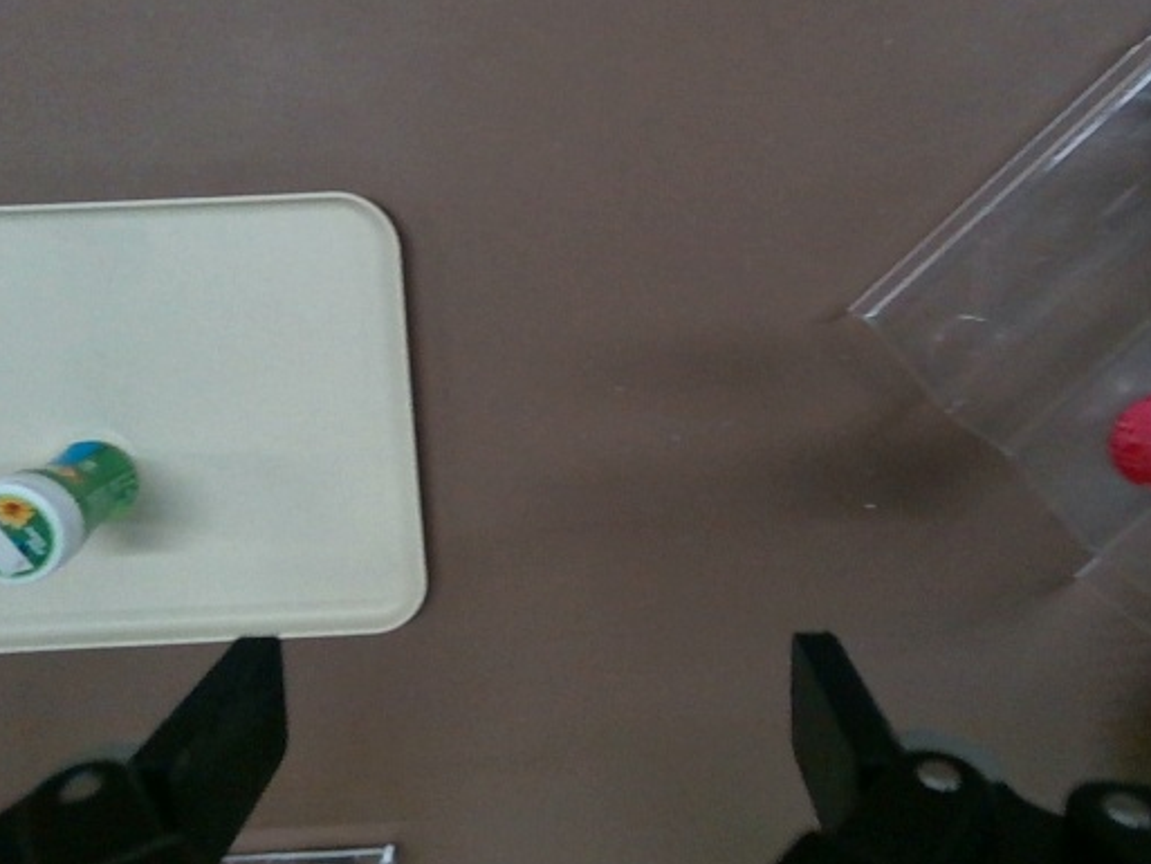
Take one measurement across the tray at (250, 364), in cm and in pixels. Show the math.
True span ≈ 27.1 cm
Edge pixels: (131, 203), (149, 645)
Span in the image = √((149 − 131)² + (645 − 203)²) = 442 px
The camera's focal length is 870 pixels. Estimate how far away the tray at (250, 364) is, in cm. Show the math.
Depth = focal length × true span / span in the image = 870 × 27.1 / 442 = 53.3 cm
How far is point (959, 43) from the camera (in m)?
0.49
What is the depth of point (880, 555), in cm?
54.7
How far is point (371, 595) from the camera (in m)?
0.53
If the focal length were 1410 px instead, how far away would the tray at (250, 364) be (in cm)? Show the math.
Depth = focal length × true span / span in the image = 1410 × 27.1 / 442 = 86.5 cm
